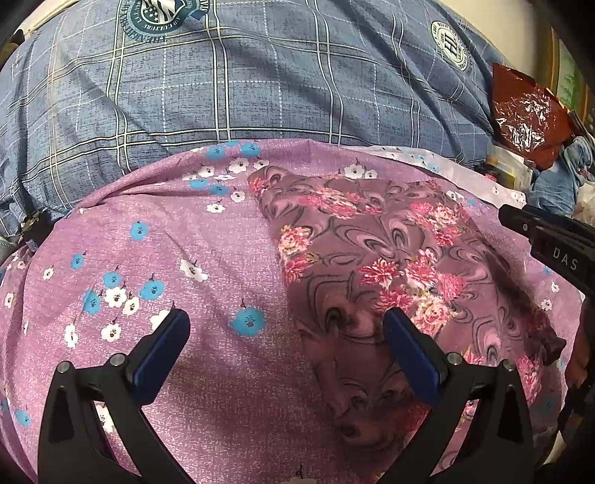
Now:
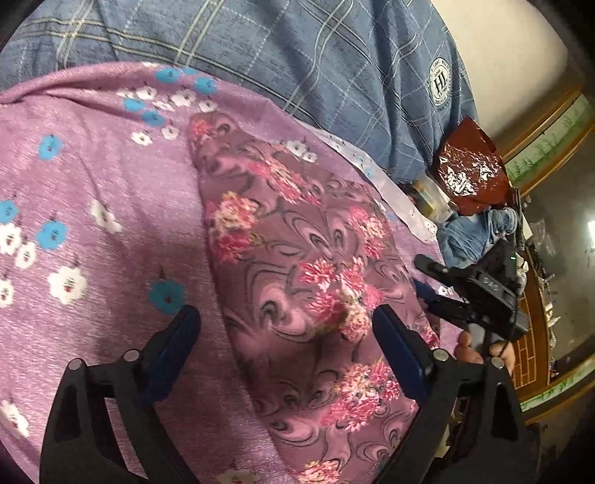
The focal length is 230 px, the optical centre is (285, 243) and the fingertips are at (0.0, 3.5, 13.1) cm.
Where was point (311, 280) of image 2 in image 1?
[372, 281]
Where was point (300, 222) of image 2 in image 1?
[353, 232]
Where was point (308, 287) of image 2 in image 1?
[370, 288]
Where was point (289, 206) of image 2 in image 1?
[341, 222]
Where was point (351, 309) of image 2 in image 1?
[421, 301]
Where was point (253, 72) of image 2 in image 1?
[286, 122]
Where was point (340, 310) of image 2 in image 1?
[408, 304]
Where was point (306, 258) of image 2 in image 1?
[364, 262]
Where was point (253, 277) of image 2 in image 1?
[314, 290]
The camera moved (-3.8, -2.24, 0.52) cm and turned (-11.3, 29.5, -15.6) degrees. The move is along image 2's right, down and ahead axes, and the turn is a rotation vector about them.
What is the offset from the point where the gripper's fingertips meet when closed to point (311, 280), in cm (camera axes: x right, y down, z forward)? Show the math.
In image 1: (372, 281)
Lens distortion: small
With the camera's turn undone = (372, 281) rotated by (11.3, -29.5, 15.6) degrees = (244, 239)
Parallax in x = 244 - 311 = -67 px
Pixels from centre = 244 - 285 = -41 px
Depth = (focal length * move right - pixels from centre * move ahead) / parallax = (230 * (-3.8) - (-41) * 0.52) / (-67) = (-874 - (-21.32)) / (-67) = -852.68 / (-67) = 12.7 cm
Right of the camera = (x - centre x) * depth / focal length = (311 - 285) * 12.7 / 230 = 1.4 cm
Down from the camera = (y - centre y) * depth / focal length = (280 - 243) * 12.7 / 230 = 2.0 cm
Offset = (right, down, depth) - fingertips = (1.4, 2.0, 12.7) - (0.0, 3.5, 13.1) = (1.4, -1.5, -0.4) cm
If I closed now, would that point be between the fingertips? maybe
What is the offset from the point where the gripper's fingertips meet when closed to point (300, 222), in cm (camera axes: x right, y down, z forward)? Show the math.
In image 1: (353, 232)
Lens distortion: small
With the camera's turn undone = (353, 232) rotated by (11.3, -29.5, 15.6) degrees = (240, 188)
Parallax in x = 240 - 300 = -60 px
Pixels from centre = 240 - 285 = -45 px
Depth = (focal length * move right - pixels from centre * move ahead) / parallax = (230 * (-3.8) - (-45) * 0.52) / (-60) = (-874 - (-23.4)) / (-60) = -850.6 / (-60) = 14.2 cm
Right of the camera = (x - centre x) * depth / focal length = (300 - 285) * 14.2 / 230 = 0.9 cm
Down from the camera = (y - centre y) * depth / focal length = (222 - 243) * 14.2 / 230 = -1.3 cm
Offset = (right, down, depth) - fingertips = (0.9, -1.3, 14.2) - (0.0, 3.5, 13.1) = (0.9, -4.8, 1.1) cm
If I closed now, would that point be between the fingertips? no
